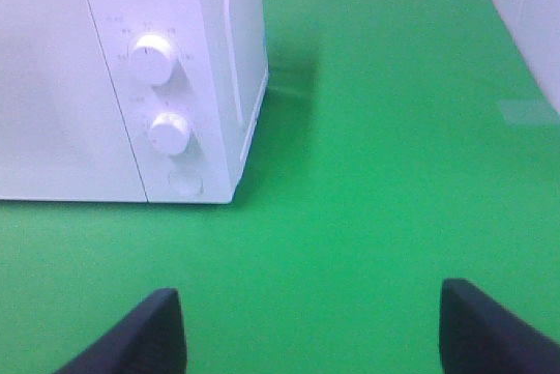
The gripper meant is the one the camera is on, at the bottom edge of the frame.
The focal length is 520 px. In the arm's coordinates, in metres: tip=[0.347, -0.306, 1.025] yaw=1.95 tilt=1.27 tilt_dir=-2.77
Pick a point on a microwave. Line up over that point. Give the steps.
Microwave: at (107, 79)
Where the gripper would land: below the picture
Gap right in the picture: about -0.167 m
Gap up in the picture: about 0.357 m
Picture right, in the arm's axes = (cos(yaw), sin(yaw)) = (cos(1.95), sin(1.95)) = (-0.370, 0.929)
Picture up, in the arm's axes = (-sin(yaw), cos(yaw)) = (-0.929, -0.370)
Move = gap right * picture right + gap up * picture up = -0.167 * (-0.370, 0.929) + 0.357 * (-0.929, -0.370) = (-0.270, -0.287) m
New position = tip + move = (0.347, -0.306) + (-0.270, -0.287) = (0.077, -0.593) m
Distance to move = sqrt((-0.270)^2 + (-0.287)^2) = 0.394 m
Lined up before the move (within 0.02 m)? 0.394 >= 0.02, so no
